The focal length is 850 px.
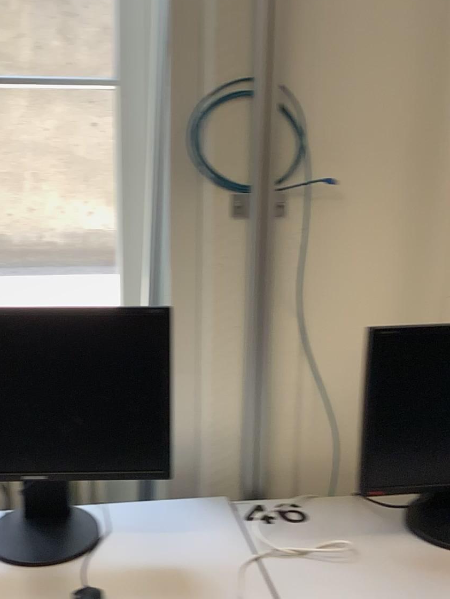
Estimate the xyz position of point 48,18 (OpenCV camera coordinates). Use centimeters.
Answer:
(-85, -135, 411)

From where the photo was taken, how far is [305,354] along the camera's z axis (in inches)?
82.6

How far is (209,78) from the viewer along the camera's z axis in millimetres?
1903

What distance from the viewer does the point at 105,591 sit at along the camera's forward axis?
1607mm

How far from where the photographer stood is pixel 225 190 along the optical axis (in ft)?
6.45

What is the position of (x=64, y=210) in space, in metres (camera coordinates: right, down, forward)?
(-0.80, -0.45, 4.26)

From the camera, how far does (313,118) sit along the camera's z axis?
199cm

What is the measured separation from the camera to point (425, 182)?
81.4 inches

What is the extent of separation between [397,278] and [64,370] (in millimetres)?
874

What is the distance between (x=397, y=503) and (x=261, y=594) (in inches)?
21.1

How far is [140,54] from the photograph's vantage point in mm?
2338

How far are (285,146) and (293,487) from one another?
0.85 metres

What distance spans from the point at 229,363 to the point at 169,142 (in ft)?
1.76

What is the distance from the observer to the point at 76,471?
1.72 metres

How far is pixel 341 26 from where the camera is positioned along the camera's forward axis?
195 centimetres

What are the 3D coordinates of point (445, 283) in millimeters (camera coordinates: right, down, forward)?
(535, -39, 2108)
